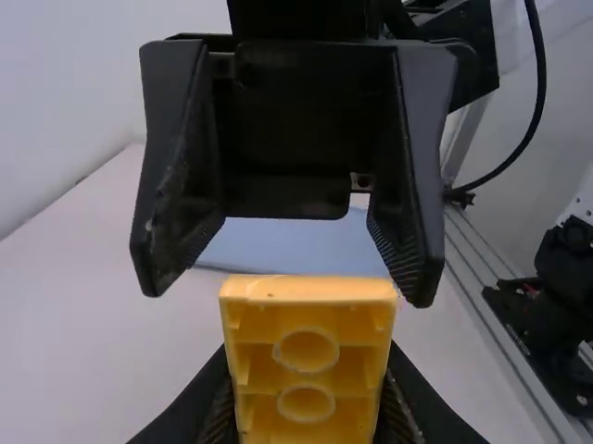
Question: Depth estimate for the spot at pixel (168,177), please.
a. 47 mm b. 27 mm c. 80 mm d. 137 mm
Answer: c.

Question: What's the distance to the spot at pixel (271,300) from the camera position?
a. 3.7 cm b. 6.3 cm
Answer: b.

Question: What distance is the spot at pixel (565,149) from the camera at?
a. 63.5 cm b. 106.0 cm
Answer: b.

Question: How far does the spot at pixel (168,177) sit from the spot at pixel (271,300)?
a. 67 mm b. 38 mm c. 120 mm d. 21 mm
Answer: b.

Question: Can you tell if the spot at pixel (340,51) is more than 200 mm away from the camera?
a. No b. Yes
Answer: a.

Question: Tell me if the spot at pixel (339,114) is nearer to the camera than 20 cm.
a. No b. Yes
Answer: b.

